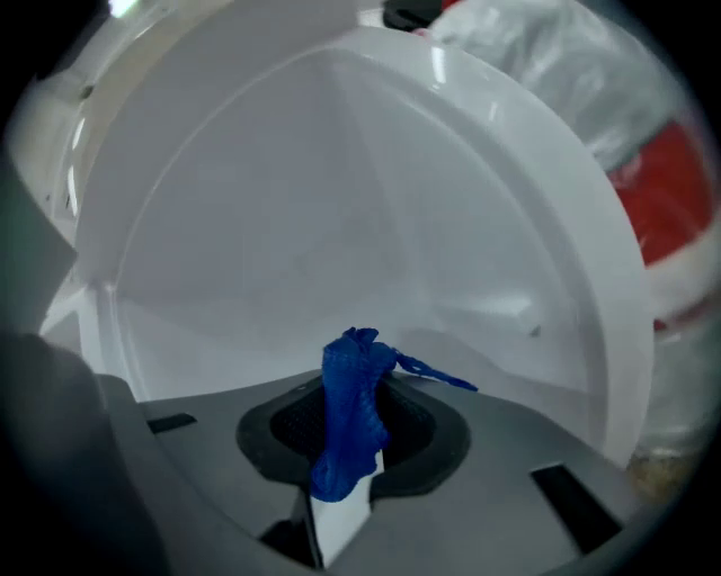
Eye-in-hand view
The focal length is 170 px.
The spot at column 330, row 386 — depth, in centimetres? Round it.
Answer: 8 cm
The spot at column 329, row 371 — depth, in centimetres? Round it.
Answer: 8 cm
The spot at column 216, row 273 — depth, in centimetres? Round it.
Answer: 21 cm
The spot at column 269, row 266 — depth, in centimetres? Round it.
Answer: 21 cm
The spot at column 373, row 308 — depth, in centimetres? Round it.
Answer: 20 cm
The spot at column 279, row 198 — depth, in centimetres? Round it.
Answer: 20 cm
